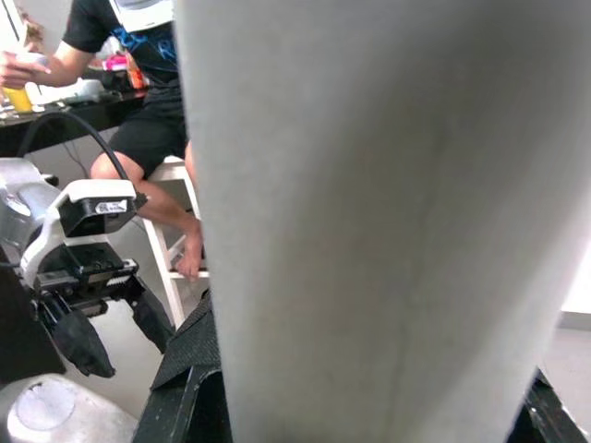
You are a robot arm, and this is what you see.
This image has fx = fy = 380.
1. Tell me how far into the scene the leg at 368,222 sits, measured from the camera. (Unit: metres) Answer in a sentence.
From the lens, the leg at 368,222 is about 0.047m away.
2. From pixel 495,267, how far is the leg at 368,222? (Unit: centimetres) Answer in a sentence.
The direct distance between pixel 495,267 and the leg at 368,222 works out to 1.8cm.
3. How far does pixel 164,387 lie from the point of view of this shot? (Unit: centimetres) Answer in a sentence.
Pixel 164,387 is at a depth of 6.4cm.
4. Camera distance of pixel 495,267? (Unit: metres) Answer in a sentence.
The estimated depth of pixel 495,267 from the camera is 0.048m.
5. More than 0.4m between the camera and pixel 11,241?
No.
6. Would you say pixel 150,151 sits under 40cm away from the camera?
No.
